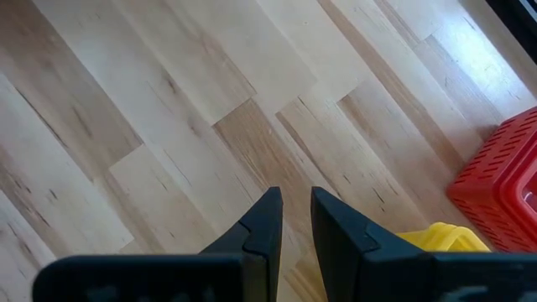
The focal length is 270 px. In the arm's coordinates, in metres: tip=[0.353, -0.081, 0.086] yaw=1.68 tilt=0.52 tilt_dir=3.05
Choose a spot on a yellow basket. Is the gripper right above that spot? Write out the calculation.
Yellow basket: at (446, 237)
Spot straight below the gripper: (273, 196)
Gap right in the image ≈ 0.084 m
Gap up in the image ≈ -0.021 m
Image right, in the arm's axes = (cos(yaw), sin(yaw)) = (cos(1.68), sin(1.68)) = (-0.109, 0.994)
Image up, in the arm's axes = (-sin(yaw), cos(yaw)) = (-0.994, -0.109)
Move = gap right × image right + gap up × image up = 0.084 × (-0.109, 0.994) + (-0.021) × (-0.994, -0.109) = (0.012, 0.086) m
Target = tip + move = (0.353, -0.081) + (0.012, 0.086) = (0.365, 0.005) m
Distance to move = √(0.012² + 0.086²) = 0.087 m
Lined up (within 0.02 m)? 0.087 ≥ 0.02, so no
